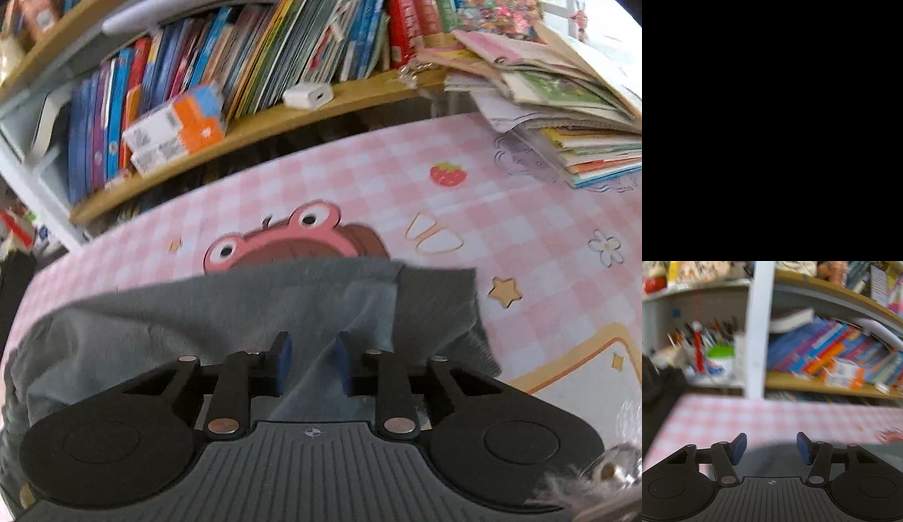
Tell me if the pink checked tablecloth at (401, 193) is beyond 60 centimeters from the camera. True or false?
false

Give the depth of the bookshelf at (257, 120) relative to the camera. A rough figure will do.
38 centimeters

Now find how far point (180, 85) is from the bookshelf at (257, 120). A rough figure will do.
13 centimeters

From the camera, how far is point (180, 85)? A rough figure will do.
34 centimeters

Along the viewing direction, how far away is point (174, 156)? A rough figure will do.
38 centimeters

Depth estimate for point (172, 127), please. A rough figure will do.
34 centimeters

Give me the depth of point (399, 251). A rough figure will do.
23 centimeters

